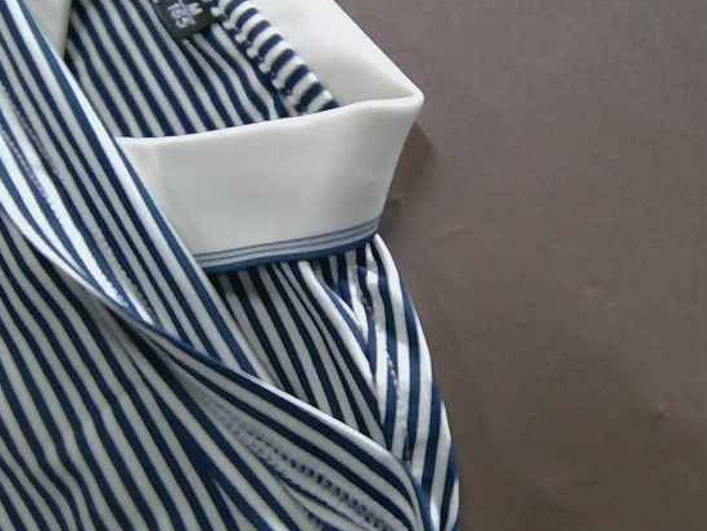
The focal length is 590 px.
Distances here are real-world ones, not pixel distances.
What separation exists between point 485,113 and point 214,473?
0.128 m

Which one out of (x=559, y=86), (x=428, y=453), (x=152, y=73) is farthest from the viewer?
(x=152, y=73)

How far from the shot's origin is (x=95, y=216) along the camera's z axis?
0.178 meters

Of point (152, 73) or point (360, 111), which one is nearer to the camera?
point (360, 111)

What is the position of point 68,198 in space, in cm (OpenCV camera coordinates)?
(-8.5, -2.0, 18.1)

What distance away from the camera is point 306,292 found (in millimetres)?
165

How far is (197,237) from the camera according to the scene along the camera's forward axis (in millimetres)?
175

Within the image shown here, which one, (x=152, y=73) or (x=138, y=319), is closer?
(x=138, y=319)

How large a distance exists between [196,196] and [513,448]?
0.373ft

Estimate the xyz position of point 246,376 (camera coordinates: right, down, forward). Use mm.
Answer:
(-28, 29, 159)

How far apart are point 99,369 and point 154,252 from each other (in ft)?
0.128

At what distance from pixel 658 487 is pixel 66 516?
0.535ft

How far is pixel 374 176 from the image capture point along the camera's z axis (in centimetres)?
16.4

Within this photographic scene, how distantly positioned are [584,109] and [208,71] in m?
0.114

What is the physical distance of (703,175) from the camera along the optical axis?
0.524ft

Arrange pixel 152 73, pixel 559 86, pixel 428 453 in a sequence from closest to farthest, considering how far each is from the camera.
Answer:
pixel 428 453, pixel 559 86, pixel 152 73

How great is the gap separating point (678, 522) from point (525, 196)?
9.4 centimetres

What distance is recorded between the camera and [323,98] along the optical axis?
0.565ft

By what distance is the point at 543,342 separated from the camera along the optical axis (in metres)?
0.160

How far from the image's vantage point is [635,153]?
0.539 ft

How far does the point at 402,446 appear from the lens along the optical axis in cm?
15.0

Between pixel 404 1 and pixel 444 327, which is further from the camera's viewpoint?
pixel 404 1

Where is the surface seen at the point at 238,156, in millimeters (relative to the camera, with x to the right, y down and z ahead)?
(-33, -31, 172)
